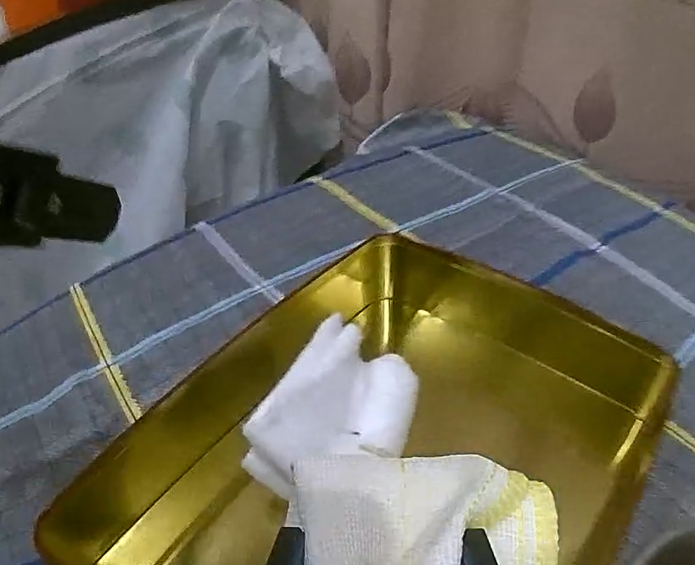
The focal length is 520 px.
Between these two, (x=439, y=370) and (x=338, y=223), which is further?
(x=338, y=223)

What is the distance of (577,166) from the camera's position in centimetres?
48.1

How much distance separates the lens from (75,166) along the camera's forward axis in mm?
700

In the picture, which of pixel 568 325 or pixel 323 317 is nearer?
pixel 568 325

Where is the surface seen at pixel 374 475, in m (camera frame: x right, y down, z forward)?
(0.006, 0.046, 0.119)

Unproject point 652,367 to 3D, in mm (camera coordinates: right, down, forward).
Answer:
(143, 34, 214)

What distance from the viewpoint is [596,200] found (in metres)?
0.424

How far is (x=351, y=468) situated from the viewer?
121mm

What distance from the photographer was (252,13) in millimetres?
753

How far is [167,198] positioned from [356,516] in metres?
0.722

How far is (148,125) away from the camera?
0.740 meters

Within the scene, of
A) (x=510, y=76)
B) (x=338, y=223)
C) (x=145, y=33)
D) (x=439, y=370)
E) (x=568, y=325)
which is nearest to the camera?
(x=568, y=325)

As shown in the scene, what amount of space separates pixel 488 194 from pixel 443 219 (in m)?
0.060

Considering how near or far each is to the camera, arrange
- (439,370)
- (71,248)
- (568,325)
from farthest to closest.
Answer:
(71,248), (439,370), (568,325)

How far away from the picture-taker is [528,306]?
0.846 feet

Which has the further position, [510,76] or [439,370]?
[510,76]

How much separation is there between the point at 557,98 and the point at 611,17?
0.120 m

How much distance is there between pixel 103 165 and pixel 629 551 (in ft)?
2.613

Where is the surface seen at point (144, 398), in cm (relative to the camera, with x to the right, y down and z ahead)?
(-11.3, 5.9, 26.8)

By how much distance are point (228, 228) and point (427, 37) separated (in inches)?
12.39

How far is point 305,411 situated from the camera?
20.7 centimetres

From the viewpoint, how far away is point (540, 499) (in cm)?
12.2

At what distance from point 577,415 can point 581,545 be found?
0.074m
